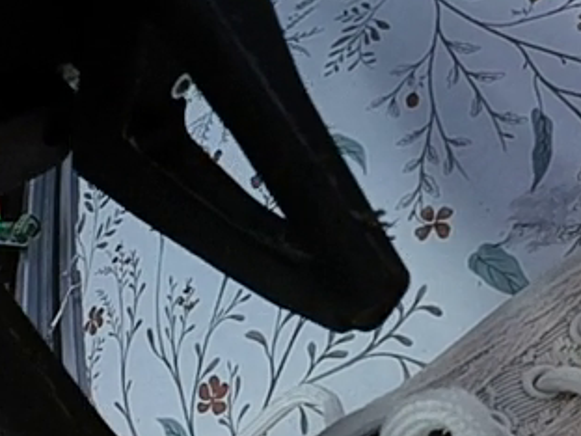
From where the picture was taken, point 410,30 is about 27.8 cm away.
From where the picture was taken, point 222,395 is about 23.1 cm away.
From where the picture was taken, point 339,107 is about 27.8 cm away.
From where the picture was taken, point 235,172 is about 23.8 cm away.
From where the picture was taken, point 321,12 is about 32.8 cm away.
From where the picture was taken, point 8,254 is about 37.1 cm away.
